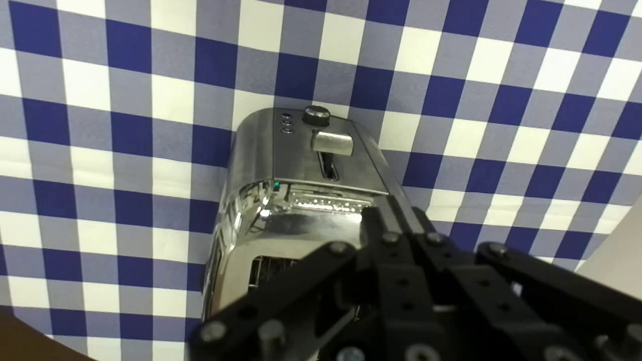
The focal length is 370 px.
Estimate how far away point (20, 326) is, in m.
0.452
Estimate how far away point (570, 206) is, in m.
0.477
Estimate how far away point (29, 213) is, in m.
0.402
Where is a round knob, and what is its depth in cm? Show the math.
Position in the image: (316, 116)
Endpoints: (303, 114), (329, 118)
Size in pixels = sqrt((329 - 303)^2 + (118 - 114)^2) = 26 px
Physical size: about 2.4 cm
Depth = focal length * physical size / size in pixels = 370 * 2.4 / 26 = 34.2 cm
